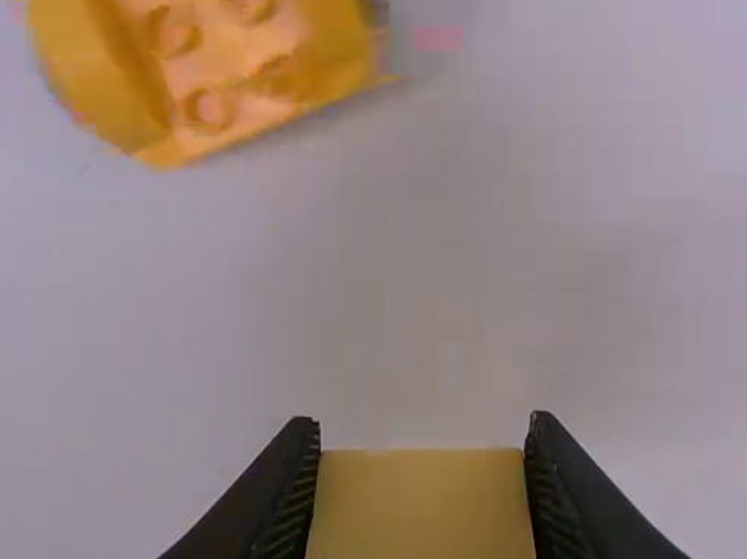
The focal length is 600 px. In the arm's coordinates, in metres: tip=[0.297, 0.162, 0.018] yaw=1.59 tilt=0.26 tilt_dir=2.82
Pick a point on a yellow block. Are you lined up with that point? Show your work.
Yellow block: at (419, 518)
Spot straight below the gripper: (420, 448)
Error right in the image ≈ -0.001 m
Error up in the image ≈ -0.003 m
Image right, in the arm's axes = (cos(yaw), sin(yaw)) = (cos(1.59), sin(1.59)) = (-0.019, 1.000)
Image up, in the arm's axes = (-sin(yaw), cos(yaw)) = (-1.000, -0.019)
Move = error right × image right + error up × image up = -0.001 × (-0.019, 1.000) + (-0.003) × (-1.000, -0.019) = (0.003, -0.001) m
Target = tip + move = (0.297, 0.162) + (0.003, -0.001) = (0.300, 0.161) m
Length of the move = √(0.003² + (-0.001)²) = 0.003 m
Lined up (within 0.02 m)? 0.003 < 0.02, so yes
